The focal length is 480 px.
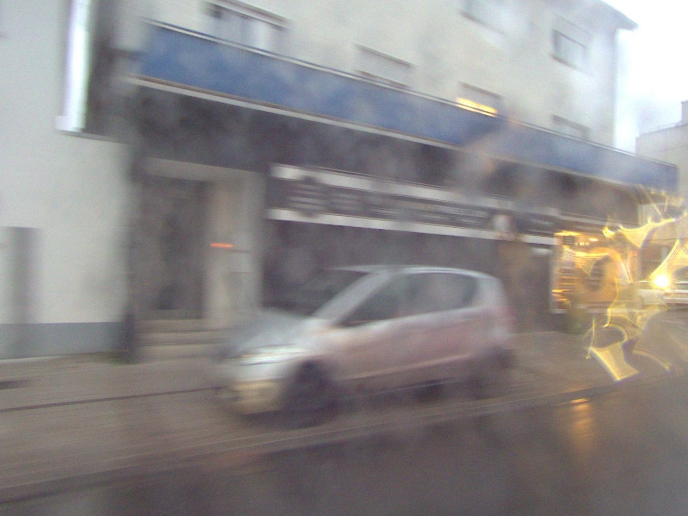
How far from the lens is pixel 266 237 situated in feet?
27.2

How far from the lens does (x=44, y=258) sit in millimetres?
7427

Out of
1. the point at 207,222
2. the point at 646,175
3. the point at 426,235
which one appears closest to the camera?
the point at 207,222

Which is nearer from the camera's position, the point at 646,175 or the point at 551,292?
the point at 551,292

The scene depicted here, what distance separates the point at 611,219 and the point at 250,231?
10.8 meters

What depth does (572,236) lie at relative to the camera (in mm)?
13061

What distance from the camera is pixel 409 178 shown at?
991 cm

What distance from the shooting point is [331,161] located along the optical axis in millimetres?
8985

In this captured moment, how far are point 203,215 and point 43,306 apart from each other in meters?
3.00

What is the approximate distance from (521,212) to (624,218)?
4712 millimetres

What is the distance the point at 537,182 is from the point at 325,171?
6.12 meters

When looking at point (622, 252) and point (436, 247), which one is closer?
point (436, 247)

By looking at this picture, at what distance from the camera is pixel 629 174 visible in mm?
13710

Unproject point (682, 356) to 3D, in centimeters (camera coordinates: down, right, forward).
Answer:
(174, 621, 911)

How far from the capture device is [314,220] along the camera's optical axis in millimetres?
8680

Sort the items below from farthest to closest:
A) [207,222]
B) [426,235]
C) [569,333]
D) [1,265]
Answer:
1. [569,333]
2. [426,235]
3. [207,222]
4. [1,265]

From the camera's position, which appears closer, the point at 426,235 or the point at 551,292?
the point at 426,235

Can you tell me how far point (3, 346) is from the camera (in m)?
7.15

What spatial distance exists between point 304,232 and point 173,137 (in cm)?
265

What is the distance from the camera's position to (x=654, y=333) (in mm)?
12096

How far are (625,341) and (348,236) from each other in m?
6.32

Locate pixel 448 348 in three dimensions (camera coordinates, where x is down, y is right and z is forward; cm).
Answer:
(102, 123, 574)

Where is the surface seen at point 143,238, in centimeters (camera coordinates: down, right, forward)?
(-29, -305, 725)
